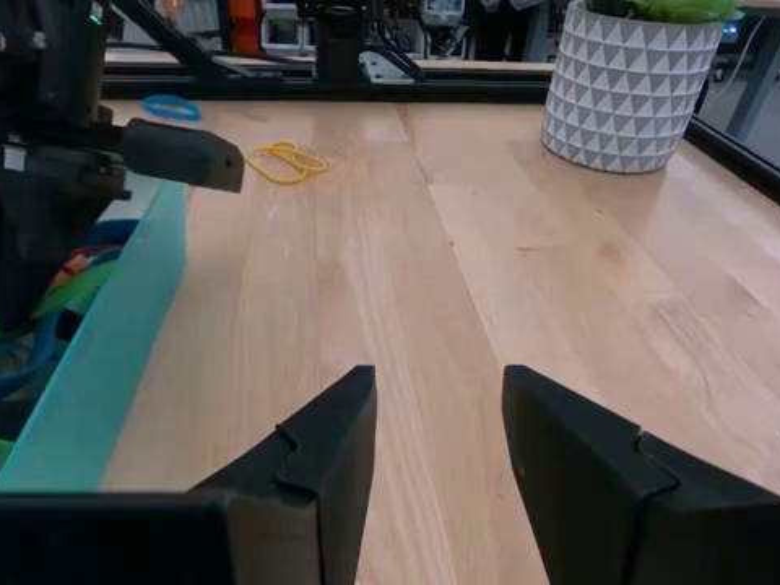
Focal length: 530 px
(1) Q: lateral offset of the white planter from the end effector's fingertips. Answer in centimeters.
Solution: right 18.8 cm
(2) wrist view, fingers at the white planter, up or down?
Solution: up
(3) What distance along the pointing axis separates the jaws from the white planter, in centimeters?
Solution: 36.8 cm
